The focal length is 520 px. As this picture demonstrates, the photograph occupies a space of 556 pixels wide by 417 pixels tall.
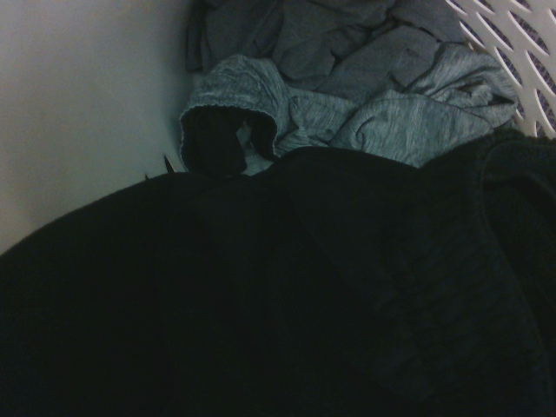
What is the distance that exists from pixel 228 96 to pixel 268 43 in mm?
96

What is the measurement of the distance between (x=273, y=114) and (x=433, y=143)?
0.241 meters

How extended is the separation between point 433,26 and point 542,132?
0.573ft

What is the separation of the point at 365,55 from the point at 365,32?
0.025 metres

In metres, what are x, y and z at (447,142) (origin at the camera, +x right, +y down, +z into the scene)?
(0.208, -0.083, 0.650)

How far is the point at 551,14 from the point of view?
0.449 metres

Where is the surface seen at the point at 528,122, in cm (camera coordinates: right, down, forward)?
(29.3, -10.4, 62.3)

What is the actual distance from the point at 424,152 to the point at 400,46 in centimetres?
13.2

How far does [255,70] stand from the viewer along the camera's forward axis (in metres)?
0.498

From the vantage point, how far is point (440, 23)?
1.973ft

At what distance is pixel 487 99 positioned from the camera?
638mm

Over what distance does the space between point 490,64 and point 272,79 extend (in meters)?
0.276

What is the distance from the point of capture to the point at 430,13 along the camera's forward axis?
0.595 m

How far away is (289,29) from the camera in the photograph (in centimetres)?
53.8

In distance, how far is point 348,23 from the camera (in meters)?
0.561

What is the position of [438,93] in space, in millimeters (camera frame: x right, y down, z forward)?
(191, -140, 635)

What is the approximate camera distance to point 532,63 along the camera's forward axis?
1.763 feet

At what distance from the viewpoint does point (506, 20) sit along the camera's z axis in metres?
0.520
